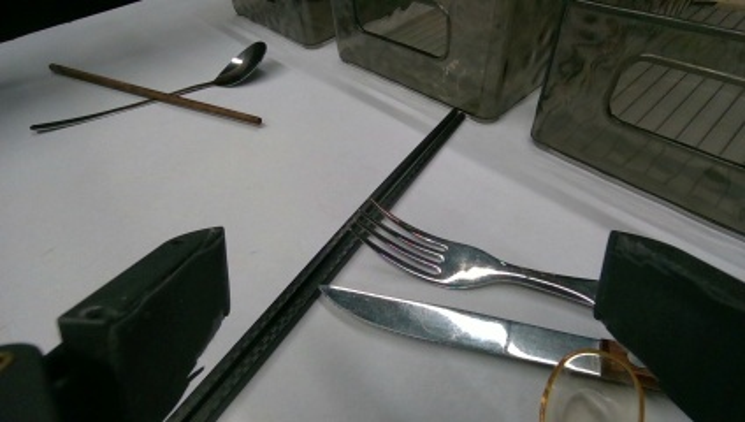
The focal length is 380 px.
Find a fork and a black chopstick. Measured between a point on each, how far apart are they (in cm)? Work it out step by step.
Fork: at (455, 259), depth ≈ 16.8 cm
Black chopstick: at (352, 241), depth ≈ 18.2 cm
Gap in the image plane ≈ 4.7 cm
Depth gap = 18.2 - 16.8 = 1.4 cm
Total distance = √(gap in the image plane² + depth gap²) = √(4.7² + 1.4²) = 4.9 cm
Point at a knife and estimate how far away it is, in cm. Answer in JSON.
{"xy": [440, 322], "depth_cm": 14.8}
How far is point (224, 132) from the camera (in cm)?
25.8
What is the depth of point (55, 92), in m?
0.329
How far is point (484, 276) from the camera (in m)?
0.160
